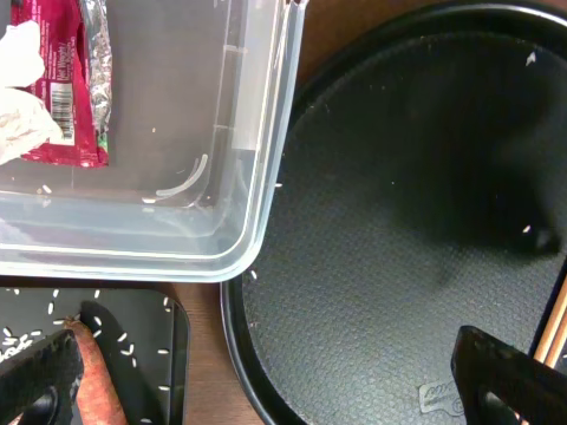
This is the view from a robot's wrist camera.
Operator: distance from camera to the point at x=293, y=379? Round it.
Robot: 28 centimeters.
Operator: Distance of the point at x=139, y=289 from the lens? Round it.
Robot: 24 centimeters.
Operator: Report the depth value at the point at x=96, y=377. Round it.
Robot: 23 centimeters.
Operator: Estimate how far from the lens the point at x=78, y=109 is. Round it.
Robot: 20 centimeters.
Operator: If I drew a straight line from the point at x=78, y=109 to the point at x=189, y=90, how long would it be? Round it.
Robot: 6 centimeters.
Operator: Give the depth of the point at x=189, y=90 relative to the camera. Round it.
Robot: 23 centimeters.
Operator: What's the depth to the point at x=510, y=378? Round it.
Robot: 8 centimeters.
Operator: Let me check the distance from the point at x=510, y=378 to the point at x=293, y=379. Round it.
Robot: 23 centimeters.
